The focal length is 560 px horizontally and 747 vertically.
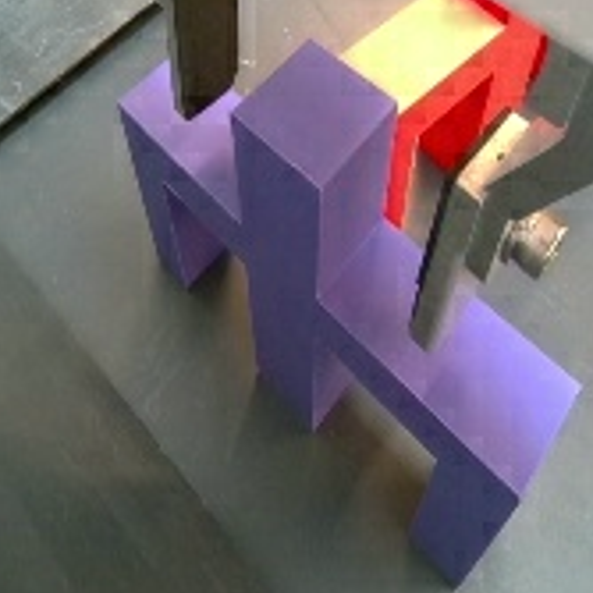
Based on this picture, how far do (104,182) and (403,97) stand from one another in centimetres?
15.0

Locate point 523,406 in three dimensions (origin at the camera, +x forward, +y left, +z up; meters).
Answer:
(0.141, -0.057, -0.021)

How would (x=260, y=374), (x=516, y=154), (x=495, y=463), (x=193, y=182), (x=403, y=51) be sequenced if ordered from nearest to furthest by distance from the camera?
(x=516, y=154), (x=495, y=463), (x=193, y=182), (x=403, y=51), (x=260, y=374)

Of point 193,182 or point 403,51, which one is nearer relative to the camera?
point 193,182

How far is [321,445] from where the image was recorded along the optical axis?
209mm

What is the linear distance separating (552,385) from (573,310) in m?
0.10

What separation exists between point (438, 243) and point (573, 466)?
0.12 meters

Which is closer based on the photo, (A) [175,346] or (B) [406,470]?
(B) [406,470]

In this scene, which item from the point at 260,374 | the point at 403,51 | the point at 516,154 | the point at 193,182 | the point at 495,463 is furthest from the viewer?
the point at 260,374

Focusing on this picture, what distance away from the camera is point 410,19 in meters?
0.21

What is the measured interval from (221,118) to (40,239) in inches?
4.58

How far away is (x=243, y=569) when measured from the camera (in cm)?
18.0

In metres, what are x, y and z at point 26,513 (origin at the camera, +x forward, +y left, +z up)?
(0.144, 0.072, -0.043)

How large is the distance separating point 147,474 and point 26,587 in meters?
0.06

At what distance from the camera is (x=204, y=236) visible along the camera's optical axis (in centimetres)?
23.0

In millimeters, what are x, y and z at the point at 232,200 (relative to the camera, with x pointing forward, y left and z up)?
(171, 20, 22)

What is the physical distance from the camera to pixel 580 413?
0.21 m

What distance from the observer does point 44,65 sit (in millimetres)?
285

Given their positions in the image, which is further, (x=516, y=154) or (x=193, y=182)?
(x=193, y=182)

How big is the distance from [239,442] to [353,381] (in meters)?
0.05

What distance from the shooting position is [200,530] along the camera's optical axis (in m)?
0.18

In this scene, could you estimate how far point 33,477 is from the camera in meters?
0.15

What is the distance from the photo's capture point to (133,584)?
14.8cm
